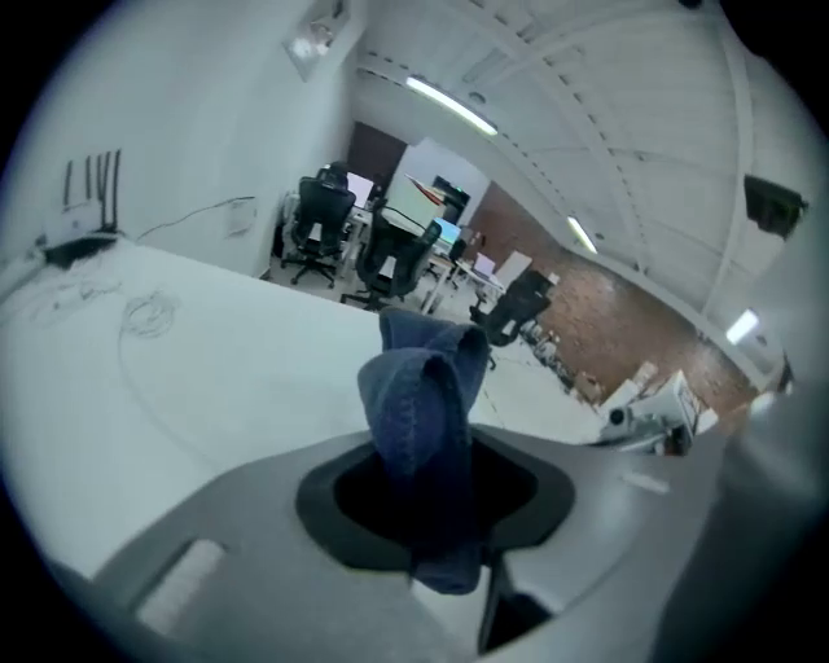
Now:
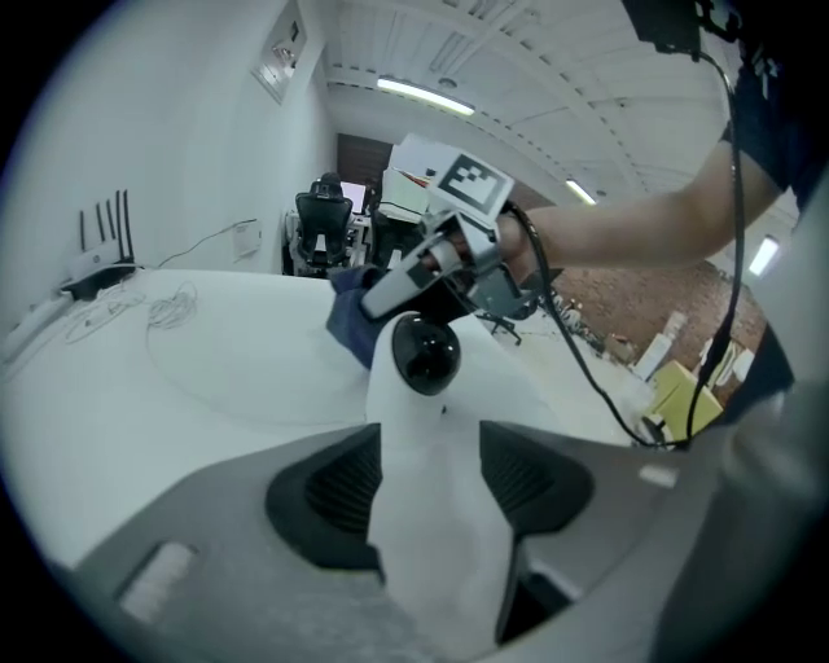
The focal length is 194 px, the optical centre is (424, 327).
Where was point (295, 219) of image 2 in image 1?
[295, 201]
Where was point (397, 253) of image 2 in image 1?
[391, 260]
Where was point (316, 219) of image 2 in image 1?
[316, 207]
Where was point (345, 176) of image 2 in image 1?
[354, 167]
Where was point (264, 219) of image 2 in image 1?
[263, 197]
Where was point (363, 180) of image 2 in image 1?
[371, 175]
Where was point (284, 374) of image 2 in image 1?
[265, 425]
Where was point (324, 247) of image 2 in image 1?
[318, 237]
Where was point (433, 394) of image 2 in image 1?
moved
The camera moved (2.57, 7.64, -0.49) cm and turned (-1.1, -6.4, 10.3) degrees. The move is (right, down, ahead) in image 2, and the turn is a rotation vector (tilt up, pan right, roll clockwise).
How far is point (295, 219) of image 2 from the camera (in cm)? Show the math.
Same point in image 1: (295, 201)
Lens distortion: too large to triangulate
Estimated depth ~ 170.2 cm
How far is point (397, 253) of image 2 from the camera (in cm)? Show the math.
Same point in image 1: (391, 260)
Lens distortion: small
With the camera's turn undone = (391, 260) rotated by (1.1, 6.4, -10.3) degrees = (401, 262)
Parallax in y = 262 - 253 = 9 px, too small to triangulate
Estimated depth ~ 142.9 cm
